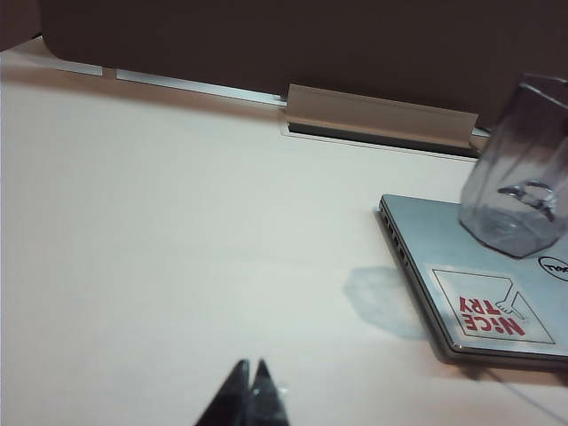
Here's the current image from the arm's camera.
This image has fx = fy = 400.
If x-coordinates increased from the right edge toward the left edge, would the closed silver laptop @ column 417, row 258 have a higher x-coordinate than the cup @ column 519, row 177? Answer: yes
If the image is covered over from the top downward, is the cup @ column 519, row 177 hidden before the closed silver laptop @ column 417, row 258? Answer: yes
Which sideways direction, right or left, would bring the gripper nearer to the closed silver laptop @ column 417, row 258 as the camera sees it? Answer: right
